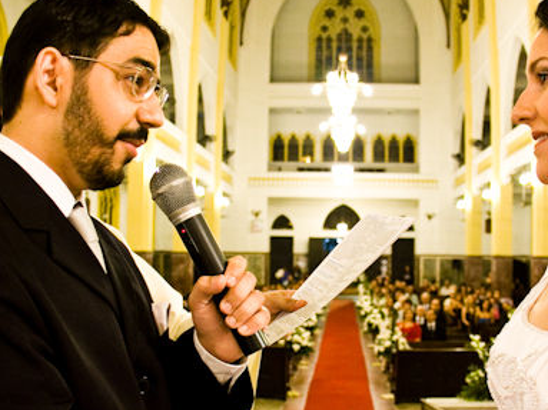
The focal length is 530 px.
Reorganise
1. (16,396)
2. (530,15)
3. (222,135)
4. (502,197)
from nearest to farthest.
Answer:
(16,396) < (530,15) < (502,197) < (222,135)

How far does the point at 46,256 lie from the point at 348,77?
1223 cm

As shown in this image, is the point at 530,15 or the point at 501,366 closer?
the point at 501,366

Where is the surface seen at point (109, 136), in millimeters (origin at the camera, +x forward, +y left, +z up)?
(1317, 391, 162)

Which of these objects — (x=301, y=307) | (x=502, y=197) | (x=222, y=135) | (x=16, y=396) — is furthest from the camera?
(x=222, y=135)

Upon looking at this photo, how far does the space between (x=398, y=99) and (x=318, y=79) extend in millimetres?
3814

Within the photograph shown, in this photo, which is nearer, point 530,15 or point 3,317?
point 3,317

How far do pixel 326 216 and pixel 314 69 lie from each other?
673 centimetres

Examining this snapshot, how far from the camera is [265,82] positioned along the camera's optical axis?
2318 cm

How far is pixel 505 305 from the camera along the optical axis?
10999 millimetres

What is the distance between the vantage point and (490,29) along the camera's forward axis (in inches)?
568

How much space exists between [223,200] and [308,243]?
532 cm

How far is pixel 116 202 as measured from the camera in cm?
1339

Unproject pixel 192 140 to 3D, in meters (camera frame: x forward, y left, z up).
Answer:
(14.16, 2.09, 1.66)

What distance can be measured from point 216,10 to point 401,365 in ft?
48.3

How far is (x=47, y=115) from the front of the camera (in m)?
1.30

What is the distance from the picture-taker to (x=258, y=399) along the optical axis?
722 centimetres

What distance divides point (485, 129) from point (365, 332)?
386 inches

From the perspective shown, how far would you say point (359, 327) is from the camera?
14.6 metres

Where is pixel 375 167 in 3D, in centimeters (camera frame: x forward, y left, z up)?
(2308, -455, 162)

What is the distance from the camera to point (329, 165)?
2333 centimetres

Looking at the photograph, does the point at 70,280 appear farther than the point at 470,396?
No

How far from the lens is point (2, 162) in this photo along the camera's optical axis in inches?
48.5
